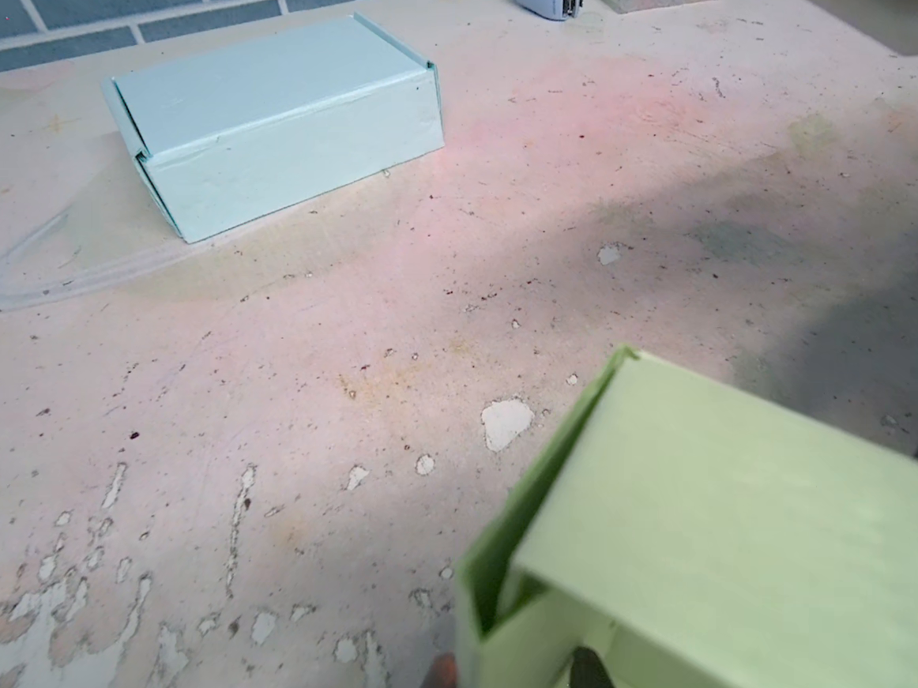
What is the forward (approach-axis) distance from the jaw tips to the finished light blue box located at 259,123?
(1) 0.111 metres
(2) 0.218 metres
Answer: 2
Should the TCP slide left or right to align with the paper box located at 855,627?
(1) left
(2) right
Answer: 2
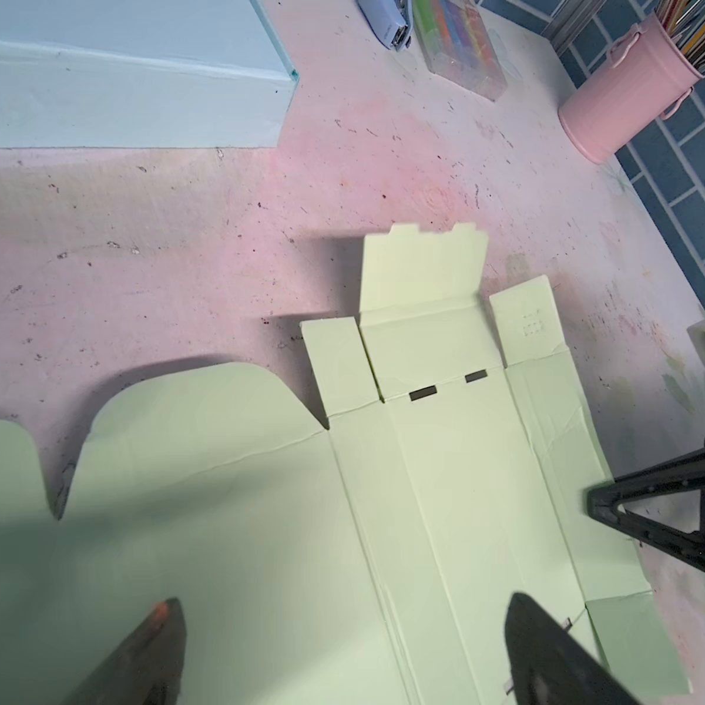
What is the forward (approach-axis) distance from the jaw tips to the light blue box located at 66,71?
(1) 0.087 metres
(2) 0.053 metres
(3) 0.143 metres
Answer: 3
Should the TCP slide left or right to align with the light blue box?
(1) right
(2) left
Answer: 2
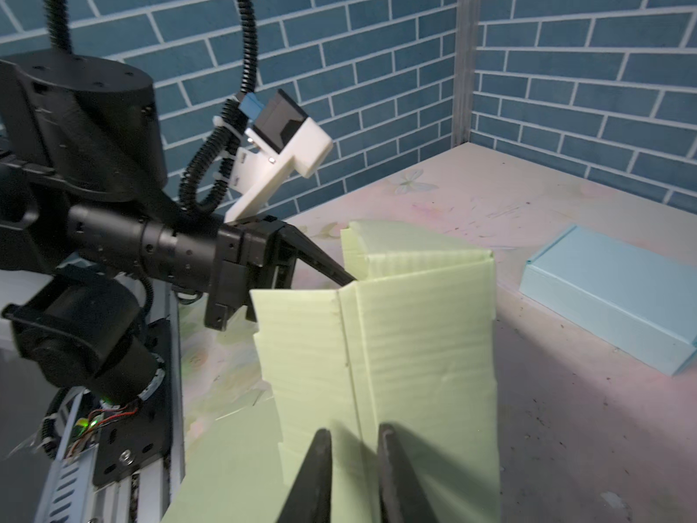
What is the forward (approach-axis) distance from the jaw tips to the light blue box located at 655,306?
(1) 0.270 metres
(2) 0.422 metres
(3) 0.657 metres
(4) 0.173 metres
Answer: 4
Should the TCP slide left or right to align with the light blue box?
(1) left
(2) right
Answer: 2
